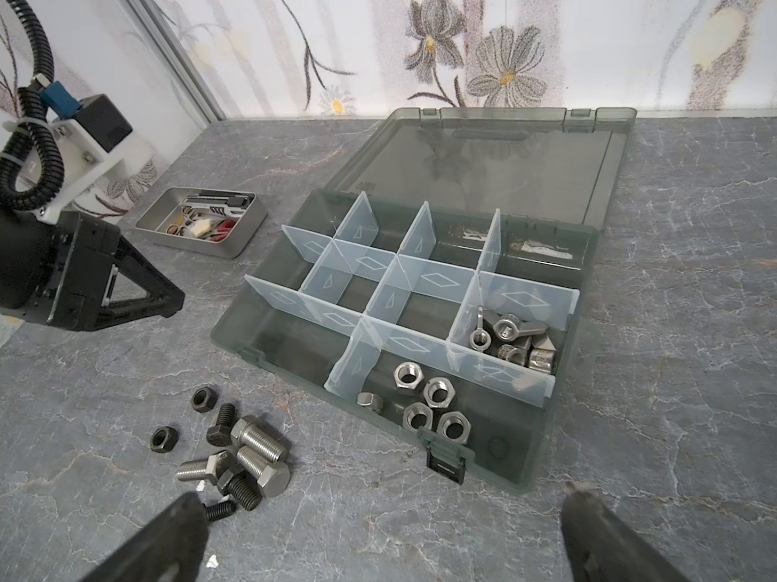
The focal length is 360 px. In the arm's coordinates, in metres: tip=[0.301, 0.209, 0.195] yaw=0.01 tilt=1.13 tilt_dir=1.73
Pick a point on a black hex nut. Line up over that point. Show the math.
Black hex nut: pixel (204, 398)
Going straight down, the gripper lands at: (464, 569)
Gap right in the image ≈ -0.242 m
Gap up in the image ≈ 0.138 m
Image right, in the arm's axes = (cos(yaw), sin(yaw)) = (cos(0.01), sin(0.01)) = (1.000, 0.010)
Image up, in the arm's axes = (-sin(yaw), cos(yaw)) = (-0.010, 1.000)
Move = gap right × image right + gap up × image up = -0.242 × (1.000, 0.010) + 0.138 × (-0.010, 1.000) = (-0.243, 0.136) m
Goal = tip + move = (0.301, 0.209) + (-0.243, 0.136) = (0.058, 0.345) m
Length of the move = √((-0.243)² + 0.136²) = 0.278 m
Lined up to begin with (within 0.02 m)? 0.278 ≥ 0.02, so no
